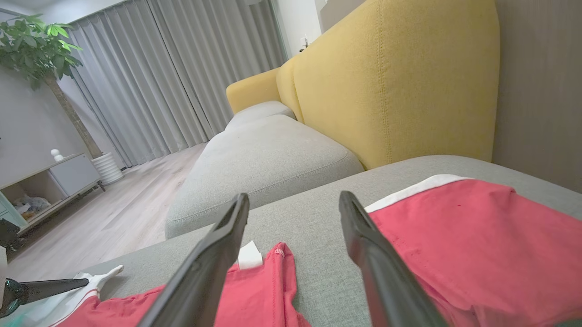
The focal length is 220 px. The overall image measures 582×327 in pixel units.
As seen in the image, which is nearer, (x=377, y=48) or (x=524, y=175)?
(x=524, y=175)

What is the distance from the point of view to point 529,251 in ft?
0.503

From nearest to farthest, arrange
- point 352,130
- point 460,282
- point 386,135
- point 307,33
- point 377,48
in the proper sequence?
point 460,282 < point 377,48 < point 386,135 < point 352,130 < point 307,33

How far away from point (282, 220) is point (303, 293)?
13.5cm

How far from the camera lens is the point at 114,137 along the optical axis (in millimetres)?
3352

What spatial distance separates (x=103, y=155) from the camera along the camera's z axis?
2817 millimetres

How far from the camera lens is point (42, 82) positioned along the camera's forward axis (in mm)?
2460

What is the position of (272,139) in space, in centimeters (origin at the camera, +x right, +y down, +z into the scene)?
(-7.0, -15.8, 83.9)

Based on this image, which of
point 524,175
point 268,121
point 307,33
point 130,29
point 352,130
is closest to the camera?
point 524,175

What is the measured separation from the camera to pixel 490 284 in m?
0.137

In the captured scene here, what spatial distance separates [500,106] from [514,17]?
0.182m

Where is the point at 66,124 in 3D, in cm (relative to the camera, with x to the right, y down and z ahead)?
(-278.1, -70.3, 265.5)

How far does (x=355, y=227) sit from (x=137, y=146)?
4.177 metres

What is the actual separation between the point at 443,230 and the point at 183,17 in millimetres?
3870

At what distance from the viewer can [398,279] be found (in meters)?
0.063

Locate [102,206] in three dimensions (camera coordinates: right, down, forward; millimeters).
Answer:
(-1773, 236, 2055)

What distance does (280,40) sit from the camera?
3197mm

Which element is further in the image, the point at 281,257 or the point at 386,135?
the point at 386,135

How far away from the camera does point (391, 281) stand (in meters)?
0.063

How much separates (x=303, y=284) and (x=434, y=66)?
0.489 m

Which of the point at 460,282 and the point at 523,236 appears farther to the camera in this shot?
the point at 523,236

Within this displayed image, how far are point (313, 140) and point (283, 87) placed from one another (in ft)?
4.896

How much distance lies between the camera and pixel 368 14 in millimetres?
453
